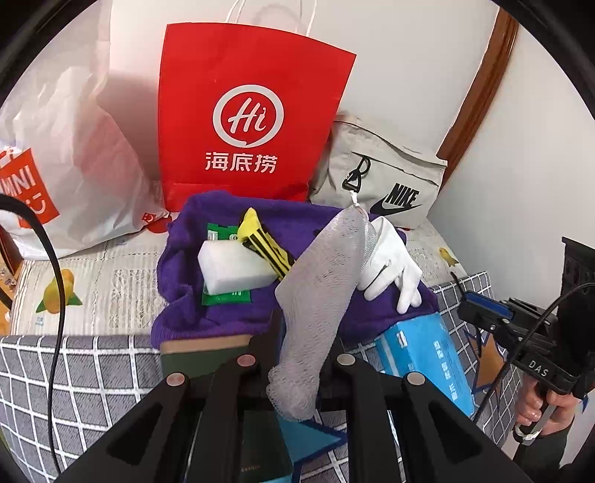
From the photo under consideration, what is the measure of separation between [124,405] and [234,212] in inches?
11.11

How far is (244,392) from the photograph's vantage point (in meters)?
0.07

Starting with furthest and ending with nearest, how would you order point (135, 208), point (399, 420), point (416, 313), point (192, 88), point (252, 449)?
point (416, 313) > point (135, 208) > point (192, 88) > point (252, 449) > point (399, 420)

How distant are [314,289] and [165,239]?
0.27 meters

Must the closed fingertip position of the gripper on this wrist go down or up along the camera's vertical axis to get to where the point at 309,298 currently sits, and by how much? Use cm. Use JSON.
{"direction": "up", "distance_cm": 1.9}

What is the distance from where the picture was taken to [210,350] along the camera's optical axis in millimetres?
154

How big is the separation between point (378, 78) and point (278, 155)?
0.32 m

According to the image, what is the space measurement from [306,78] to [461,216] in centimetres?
64.1

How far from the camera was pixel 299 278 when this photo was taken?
0.10 meters

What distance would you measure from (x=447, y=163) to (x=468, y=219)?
188mm

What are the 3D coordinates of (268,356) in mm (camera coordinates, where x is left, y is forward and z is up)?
(9, 80, -37)

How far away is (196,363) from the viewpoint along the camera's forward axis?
5.66 inches

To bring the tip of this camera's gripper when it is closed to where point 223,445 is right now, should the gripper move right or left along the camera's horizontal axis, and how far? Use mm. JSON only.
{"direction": "left", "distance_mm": 17}

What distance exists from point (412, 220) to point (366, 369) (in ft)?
1.55

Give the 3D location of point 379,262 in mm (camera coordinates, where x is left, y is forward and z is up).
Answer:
(-119, 302, -6)

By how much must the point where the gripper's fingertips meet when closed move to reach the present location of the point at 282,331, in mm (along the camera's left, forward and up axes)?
(5, -36, 3)

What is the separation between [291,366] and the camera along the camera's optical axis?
2.68 inches

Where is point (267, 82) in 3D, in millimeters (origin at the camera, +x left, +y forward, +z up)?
(30, 202, 200)

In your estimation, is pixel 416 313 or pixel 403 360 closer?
pixel 403 360

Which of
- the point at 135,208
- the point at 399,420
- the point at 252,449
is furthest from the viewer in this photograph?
the point at 135,208

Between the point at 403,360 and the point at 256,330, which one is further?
the point at 403,360

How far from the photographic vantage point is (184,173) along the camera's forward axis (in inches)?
10.67

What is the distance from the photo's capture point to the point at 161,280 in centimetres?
20.2

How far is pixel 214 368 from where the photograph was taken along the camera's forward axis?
0.479ft

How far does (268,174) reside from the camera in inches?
12.07

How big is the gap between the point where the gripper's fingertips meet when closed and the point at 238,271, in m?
0.11

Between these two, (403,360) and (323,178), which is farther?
(323,178)
